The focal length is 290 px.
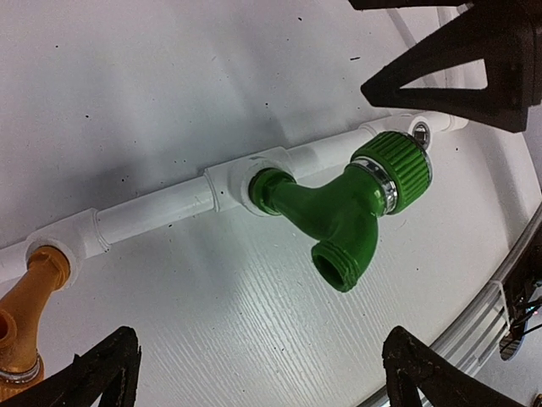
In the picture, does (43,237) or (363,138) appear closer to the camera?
(43,237)

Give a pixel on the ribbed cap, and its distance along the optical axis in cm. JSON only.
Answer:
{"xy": [398, 165], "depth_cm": 11.9}

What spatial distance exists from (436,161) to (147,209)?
1.013ft

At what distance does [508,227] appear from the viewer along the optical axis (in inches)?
12.87

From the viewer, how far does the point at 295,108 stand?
0.853 ft

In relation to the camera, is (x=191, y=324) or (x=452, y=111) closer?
(x=452, y=111)

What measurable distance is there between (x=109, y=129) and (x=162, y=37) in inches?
4.11

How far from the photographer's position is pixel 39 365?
0.330 ft

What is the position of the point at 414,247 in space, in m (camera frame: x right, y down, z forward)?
(0.159, 0.051, 0.273)

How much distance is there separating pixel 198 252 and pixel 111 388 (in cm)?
14.9

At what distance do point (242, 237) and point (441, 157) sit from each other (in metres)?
0.255

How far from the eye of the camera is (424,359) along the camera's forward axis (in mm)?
67

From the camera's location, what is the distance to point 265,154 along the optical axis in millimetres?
215

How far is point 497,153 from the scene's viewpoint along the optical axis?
340 millimetres

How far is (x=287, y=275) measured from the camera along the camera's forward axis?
0.237 metres

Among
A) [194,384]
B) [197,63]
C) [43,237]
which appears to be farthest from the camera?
[197,63]

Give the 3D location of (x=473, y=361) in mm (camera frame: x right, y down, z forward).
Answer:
(276, 214, 267)

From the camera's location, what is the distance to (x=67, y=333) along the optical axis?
0.184m
